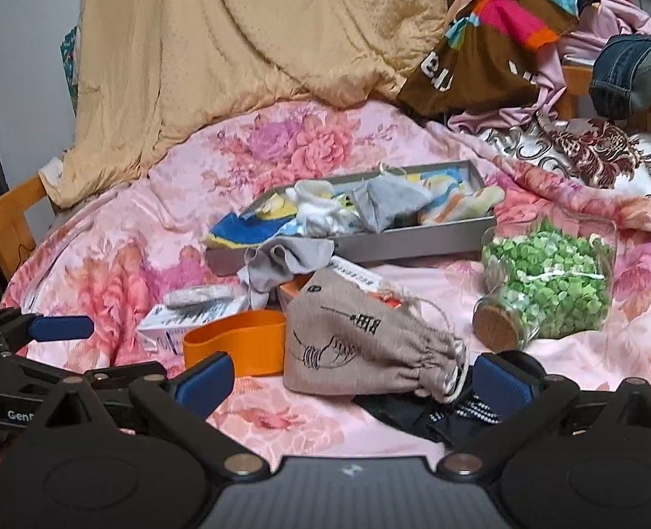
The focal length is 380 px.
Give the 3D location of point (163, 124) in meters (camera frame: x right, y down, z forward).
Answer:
(-0.418, -0.351, 0.841)

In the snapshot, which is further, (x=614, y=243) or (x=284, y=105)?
(x=284, y=105)

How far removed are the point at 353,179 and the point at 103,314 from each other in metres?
0.441

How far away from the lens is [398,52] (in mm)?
793

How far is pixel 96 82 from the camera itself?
0.943 metres

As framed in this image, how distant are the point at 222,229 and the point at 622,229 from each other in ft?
1.655

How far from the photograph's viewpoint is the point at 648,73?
1.023 ft

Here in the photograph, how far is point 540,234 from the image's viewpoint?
1.041 feet

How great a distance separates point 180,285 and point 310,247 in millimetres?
196

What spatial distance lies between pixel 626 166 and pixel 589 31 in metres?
0.399

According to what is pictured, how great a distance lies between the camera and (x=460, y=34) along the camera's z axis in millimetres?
674

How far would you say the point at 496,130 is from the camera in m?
0.614

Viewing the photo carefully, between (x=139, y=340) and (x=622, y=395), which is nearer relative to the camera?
(x=622, y=395)

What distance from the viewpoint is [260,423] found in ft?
0.803

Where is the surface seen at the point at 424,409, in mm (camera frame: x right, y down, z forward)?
(66, 99, 236)

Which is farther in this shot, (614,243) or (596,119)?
(596,119)

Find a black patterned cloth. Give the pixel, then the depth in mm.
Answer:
(430,414), 232 mm

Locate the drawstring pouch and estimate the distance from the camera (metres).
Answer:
[364, 344], 0.252 metres

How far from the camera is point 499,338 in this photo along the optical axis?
265 mm
